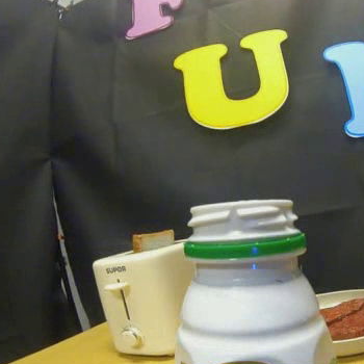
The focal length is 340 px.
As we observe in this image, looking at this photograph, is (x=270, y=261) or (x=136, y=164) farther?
(x=136, y=164)

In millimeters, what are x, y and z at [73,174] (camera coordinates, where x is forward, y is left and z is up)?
(952, 314, 35)

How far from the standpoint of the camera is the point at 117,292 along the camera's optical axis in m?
0.40

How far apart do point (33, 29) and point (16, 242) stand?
0.81m

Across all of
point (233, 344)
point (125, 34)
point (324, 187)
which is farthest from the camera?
point (125, 34)

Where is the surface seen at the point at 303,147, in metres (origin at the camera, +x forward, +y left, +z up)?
(0.718, -0.261, 0.094)

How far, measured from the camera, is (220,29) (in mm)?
892

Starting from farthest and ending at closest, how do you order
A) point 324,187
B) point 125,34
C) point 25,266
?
1. point 125,34
2. point 25,266
3. point 324,187

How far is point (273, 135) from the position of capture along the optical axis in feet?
2.47

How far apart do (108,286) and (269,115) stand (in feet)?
1.89

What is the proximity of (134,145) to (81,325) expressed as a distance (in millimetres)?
584

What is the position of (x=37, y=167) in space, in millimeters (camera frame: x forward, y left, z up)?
(935, 421, 62)

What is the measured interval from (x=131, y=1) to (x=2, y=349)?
1270mm

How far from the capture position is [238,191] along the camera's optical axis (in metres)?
0.76

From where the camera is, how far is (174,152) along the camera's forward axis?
0.85m

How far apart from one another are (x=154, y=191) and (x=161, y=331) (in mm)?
505

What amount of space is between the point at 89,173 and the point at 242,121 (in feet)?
1.44

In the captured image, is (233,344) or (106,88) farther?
(106,88)

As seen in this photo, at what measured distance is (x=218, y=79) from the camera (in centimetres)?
85.0

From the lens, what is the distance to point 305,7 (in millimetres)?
803

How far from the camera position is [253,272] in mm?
89

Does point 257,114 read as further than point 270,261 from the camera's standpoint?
Yes

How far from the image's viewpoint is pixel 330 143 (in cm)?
69.5
